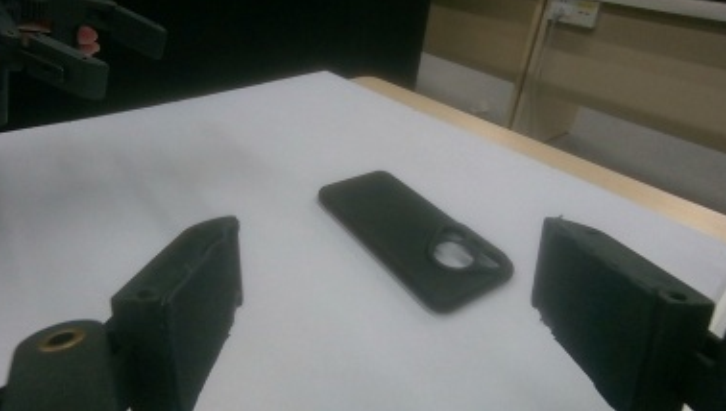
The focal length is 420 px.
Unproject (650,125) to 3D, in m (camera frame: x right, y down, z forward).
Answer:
(1.003, -0.278, 1.485)

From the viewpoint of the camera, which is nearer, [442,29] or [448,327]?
[448,327]

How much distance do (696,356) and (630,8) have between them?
1700mm

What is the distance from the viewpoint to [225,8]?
1222 millimetres

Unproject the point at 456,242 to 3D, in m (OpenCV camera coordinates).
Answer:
(0.070, 0.029, 0.317)

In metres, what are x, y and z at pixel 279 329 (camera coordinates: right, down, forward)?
(-0.051, 0.075, 0.249)

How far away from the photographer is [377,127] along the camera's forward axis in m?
0.50

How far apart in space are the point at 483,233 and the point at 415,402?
6.51 inches

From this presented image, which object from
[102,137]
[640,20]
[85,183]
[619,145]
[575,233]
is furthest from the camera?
[619,145]

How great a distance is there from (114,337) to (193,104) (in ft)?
1.68

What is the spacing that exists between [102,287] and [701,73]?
1688mm

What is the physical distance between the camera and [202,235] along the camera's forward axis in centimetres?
8.4

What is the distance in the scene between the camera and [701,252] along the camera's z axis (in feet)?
1.13

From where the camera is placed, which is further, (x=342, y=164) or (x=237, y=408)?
(x=342, y=164)

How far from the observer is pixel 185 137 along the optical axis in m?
0.45

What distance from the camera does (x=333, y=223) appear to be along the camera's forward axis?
341 millimetres

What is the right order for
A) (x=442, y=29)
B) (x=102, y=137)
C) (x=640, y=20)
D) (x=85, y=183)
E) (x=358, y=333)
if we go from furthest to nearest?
(x=442, y=29)
(x=640, y=20)
(x=102, y=137)
(x=85, y=183)
(x=358, y=333)

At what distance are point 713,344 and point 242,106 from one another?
52.5 centimetres

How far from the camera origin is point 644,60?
56.13 inches

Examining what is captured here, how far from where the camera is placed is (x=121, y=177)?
0.37m

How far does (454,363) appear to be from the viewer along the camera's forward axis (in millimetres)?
238

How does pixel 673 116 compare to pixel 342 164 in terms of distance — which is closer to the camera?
pixel 342 164

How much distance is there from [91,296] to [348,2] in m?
1.50
